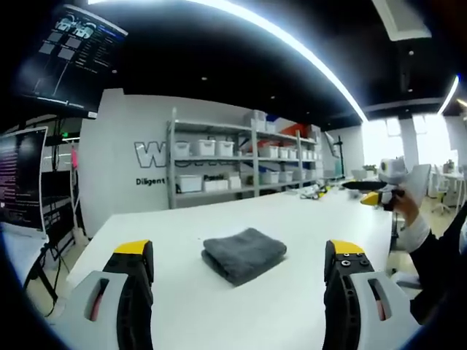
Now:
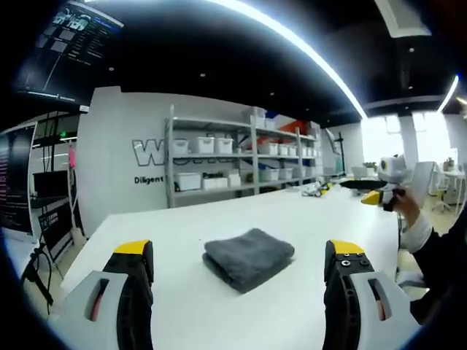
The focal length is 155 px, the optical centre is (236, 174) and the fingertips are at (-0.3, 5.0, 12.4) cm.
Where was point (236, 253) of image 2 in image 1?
[232, 250]
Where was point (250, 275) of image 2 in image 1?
[244, 270]
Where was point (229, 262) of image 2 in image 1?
[225, 258]
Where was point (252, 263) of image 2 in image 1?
[246, 259]
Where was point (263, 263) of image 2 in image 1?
[256, 259]
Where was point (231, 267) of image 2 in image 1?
[227, 262]
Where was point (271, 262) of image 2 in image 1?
[263, 258]
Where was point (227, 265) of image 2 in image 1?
[223, 260]
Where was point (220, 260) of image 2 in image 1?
[217, 256]
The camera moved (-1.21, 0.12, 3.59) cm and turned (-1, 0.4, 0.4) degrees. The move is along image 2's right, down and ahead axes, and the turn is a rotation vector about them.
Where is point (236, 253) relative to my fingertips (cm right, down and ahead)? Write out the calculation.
Match in image 1: (232, 250)
Lens distortion: small
Without the rotation = (232, 250) rotated by (1, -0.4, -0.4) degrees = (231, 247)
Parallax in y = 247 - 253 = -6 px, too small to triangulate
Depth by eye ≈ 34.4 cm
Right of the camera ≈ -0.1 cm
Down from the camera ≈ 19.2 cm
From the fingertips = (right, down, depth) - fingertips = (-0.1, 19.2, 34.4) - (-0.3, 5.0, 12.4) = (0.2, 14.2, 22.0) cm
Would the fingertips close on that exact spot? no
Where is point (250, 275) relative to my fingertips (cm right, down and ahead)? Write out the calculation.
Match in image 1: (244, 270)
Lens distortion: too large to triangulate
Depth by eye ≈ 27.5 cm
Right of the camera ≈ 3.0 cm
Down from the camera ≈ 21.3 cm
From the fingertips = (right, down, depth) - fingertips = (3.0, 21.3, 27.5) - (-0.3, 5.0, 12.4) = (3.3, 16.3, 15.1) cm
Would the fingertips close on that exact spot? no
